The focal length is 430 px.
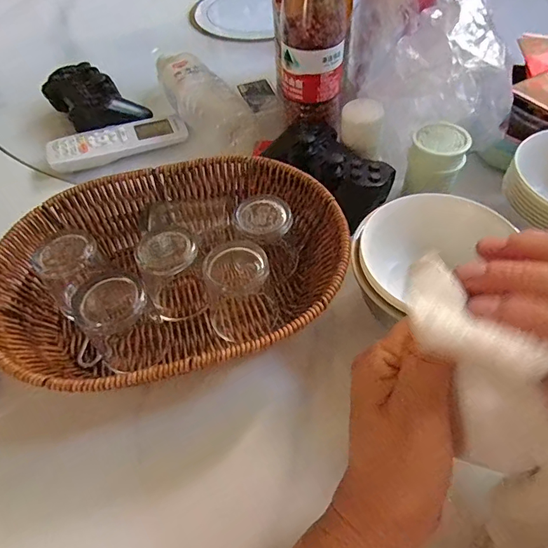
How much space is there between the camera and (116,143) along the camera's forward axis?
49.9 cm

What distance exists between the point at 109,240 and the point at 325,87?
0.264 meters

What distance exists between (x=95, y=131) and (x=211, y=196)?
211 millimetres

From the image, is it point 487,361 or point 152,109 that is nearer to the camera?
point 487,361

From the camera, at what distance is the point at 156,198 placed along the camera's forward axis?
15.46 inches

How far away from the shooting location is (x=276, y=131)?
0.513 meters

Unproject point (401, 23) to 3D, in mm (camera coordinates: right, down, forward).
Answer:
(131, -257, 437)

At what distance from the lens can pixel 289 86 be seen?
0.443 m

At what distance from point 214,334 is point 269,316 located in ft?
0.154

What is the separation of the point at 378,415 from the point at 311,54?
1.161 ft

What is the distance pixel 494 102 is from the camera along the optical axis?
36.8 centimetres

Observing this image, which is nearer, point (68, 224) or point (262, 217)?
point (262, 217)

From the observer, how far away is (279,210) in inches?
13.14

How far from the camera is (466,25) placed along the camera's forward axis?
1.083 ft

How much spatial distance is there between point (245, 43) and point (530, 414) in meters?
0.705

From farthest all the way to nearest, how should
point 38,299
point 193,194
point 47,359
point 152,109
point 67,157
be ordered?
1. point 152,109
2. point 67,157
3. point 193,194
4. point 38,299
5. point 47,359

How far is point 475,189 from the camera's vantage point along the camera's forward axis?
18.18 inches

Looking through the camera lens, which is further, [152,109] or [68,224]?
[152,109]

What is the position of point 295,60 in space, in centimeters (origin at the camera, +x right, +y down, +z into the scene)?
(2.1, -21.0, 41.8)

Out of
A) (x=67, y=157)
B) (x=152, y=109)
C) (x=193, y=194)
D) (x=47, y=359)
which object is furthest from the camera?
(x=152, y=109)

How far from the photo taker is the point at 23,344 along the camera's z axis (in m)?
0.310

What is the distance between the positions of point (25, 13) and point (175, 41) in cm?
32.4

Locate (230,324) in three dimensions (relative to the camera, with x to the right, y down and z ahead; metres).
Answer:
(-0.035, 0.041, 0.346)
